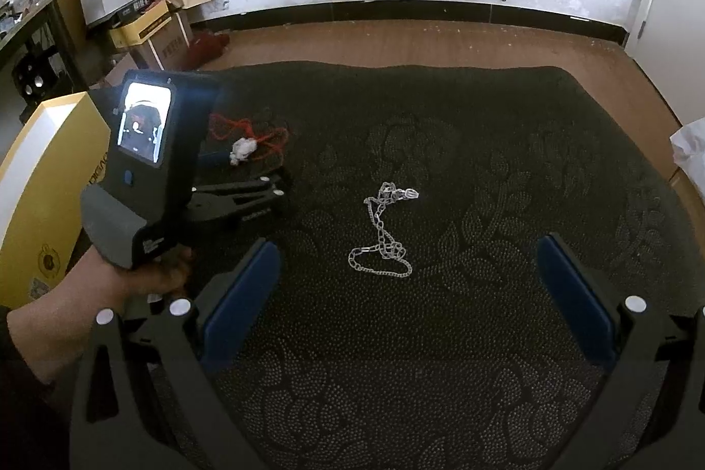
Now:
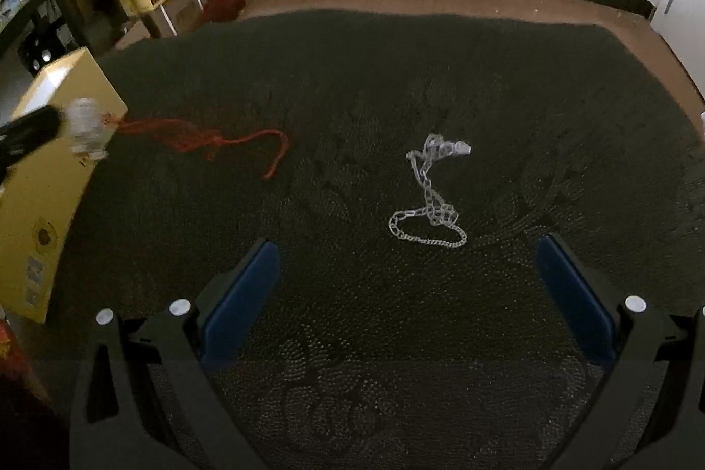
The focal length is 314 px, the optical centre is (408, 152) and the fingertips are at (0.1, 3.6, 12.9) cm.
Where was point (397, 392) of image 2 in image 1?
[356, 395]
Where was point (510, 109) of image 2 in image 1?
[458, 157]
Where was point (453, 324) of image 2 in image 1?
[401, 340]
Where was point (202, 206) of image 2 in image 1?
[190, 240]
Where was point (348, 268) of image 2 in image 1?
[315, 294]
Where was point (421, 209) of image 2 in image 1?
[374, 246]
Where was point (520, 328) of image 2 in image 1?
[458, 344]
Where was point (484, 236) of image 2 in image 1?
[427, 268]
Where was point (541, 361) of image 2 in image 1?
[479, 373]
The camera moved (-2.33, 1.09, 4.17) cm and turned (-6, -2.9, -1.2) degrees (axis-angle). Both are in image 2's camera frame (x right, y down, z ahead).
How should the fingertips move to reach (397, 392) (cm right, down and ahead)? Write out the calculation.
Same point in image 1: (356, 395)
Lens distortion: too large to triangulate
Depth by eye ~ 13.5 cm
Right of the camera ~ -0.6 cm
Down from the camera ~ 13.2 cm
Offset = (right, down, depth) - fingertips = (-0.6, 13.2, 13.5) - (0.1, 3.6, 12.9) = (-0.7, 9.6, 0.6) cm
Is that point where the fingertips would close? no
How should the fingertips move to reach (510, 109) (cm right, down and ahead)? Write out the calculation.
Same point in image 1: (458, 157)
Lens distortion: too large to triangulate
Depth by eye ~ 25.3 cm
Right of the camera ~ 8.6 cm
Down from the camera ~ -3.6 cm
Offset = (right, down, depth) - fingertips = (8.6, -3.6, 25.3) - (0.1, 3.6, 12.9) = (8.5, -7.2, 12.4) cm
Is that point where the fingertips would close? no
